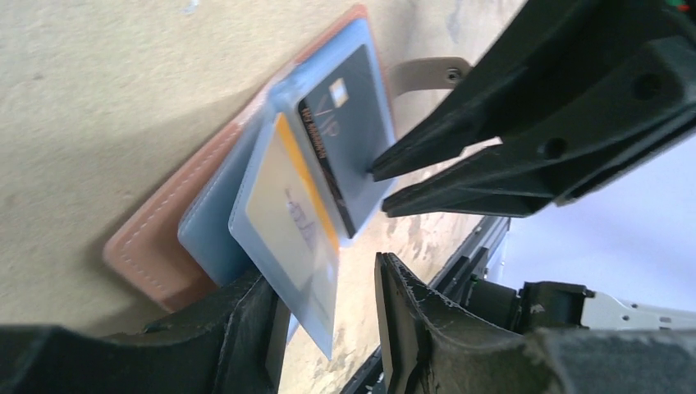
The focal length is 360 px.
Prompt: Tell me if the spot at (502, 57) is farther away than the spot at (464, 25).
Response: No

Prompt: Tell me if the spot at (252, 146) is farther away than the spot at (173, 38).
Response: Yes

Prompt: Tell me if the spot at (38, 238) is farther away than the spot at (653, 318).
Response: No

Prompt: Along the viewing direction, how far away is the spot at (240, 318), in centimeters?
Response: 8 cm

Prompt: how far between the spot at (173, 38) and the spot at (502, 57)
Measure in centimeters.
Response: 12 cm

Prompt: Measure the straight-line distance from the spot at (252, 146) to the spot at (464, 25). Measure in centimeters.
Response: 25 cm

